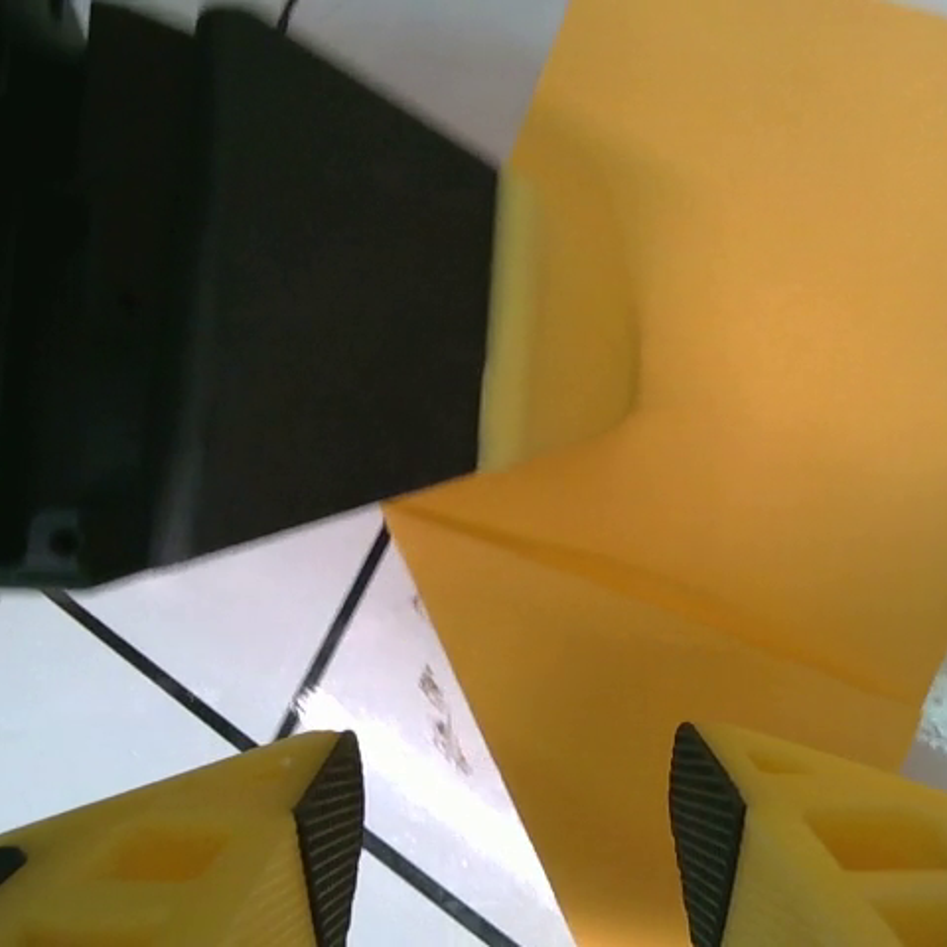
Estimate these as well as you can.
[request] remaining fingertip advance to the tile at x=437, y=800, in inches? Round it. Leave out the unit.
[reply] 2
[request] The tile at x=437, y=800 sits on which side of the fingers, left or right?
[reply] left
